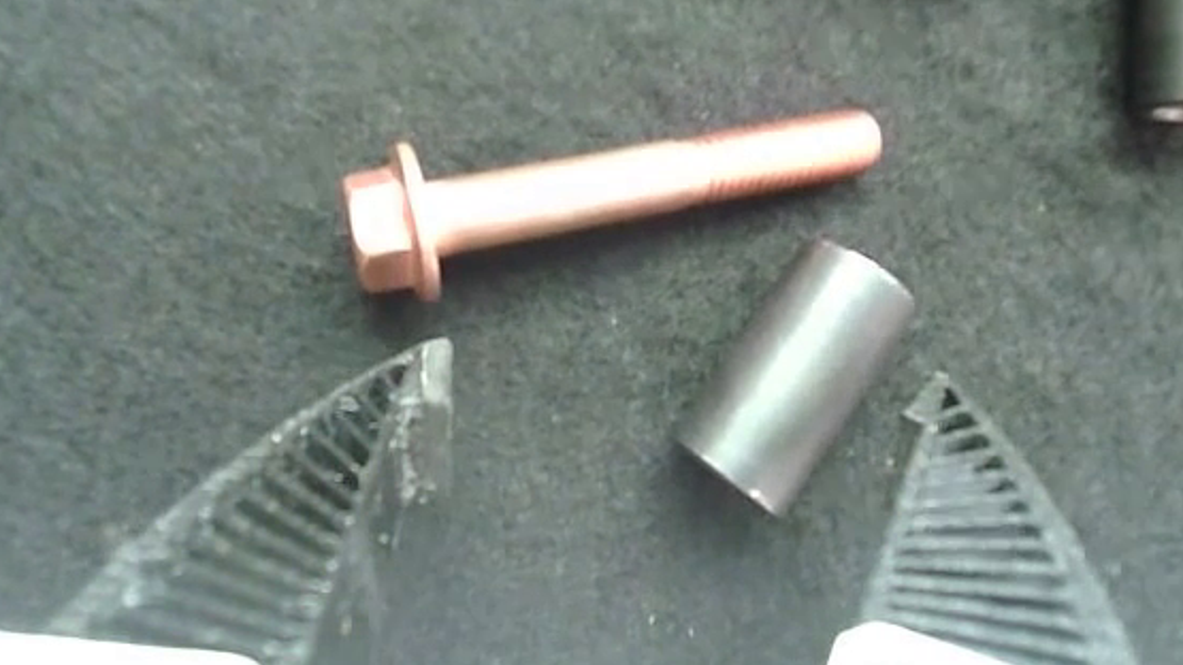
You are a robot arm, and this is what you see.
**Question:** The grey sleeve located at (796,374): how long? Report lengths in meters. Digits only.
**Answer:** 0.039

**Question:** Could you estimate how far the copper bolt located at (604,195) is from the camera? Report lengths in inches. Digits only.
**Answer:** 5.8

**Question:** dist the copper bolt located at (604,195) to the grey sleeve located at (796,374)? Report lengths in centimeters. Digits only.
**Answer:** 3.9

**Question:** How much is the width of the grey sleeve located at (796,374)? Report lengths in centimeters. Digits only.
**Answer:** 1.9

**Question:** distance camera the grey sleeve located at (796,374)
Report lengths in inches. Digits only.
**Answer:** 5.4

